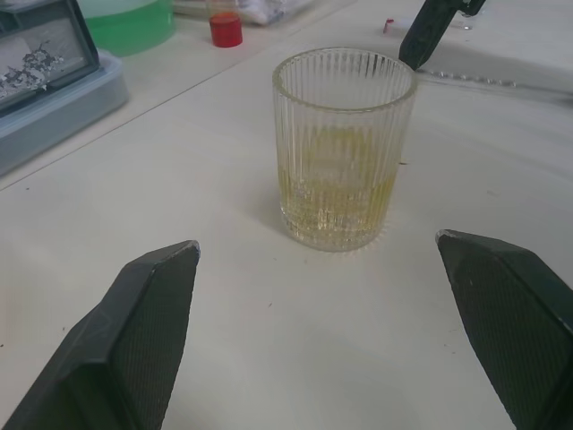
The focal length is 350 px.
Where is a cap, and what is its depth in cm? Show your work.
Location: (226, 30)
Edges: (212, 31), (241, 27)
Size in pixels = √((241 − 212)² + (31 − 27)²) = 29 px
True size ≈ 3.5 cm
Depth = focal length × true size ÷ size in pixels = 350 × 3.5 ÷ 29 = 42.2 cm
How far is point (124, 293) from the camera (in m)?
0.067
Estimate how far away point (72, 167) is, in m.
0.275
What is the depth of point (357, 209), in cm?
19.2
